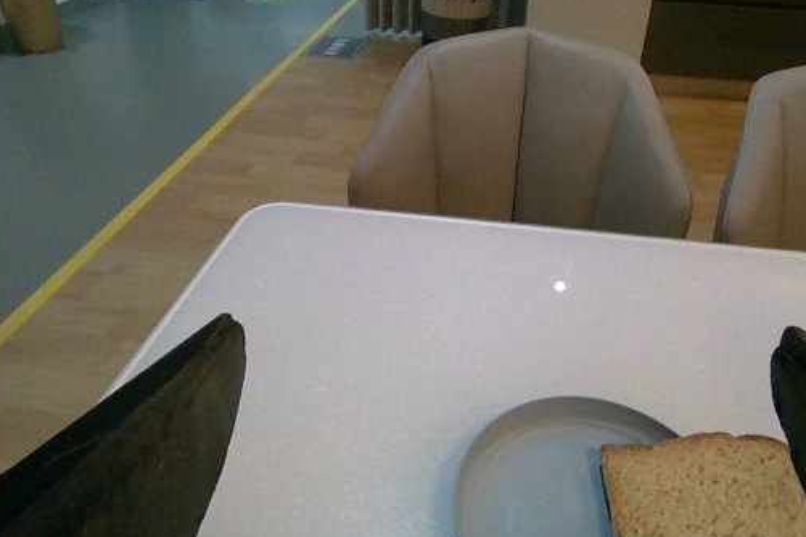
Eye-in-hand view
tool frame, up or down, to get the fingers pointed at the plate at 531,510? Down.
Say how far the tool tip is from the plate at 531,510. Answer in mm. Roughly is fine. 407 millimetres.
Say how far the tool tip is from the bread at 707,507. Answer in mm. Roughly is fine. 403 millimetres.
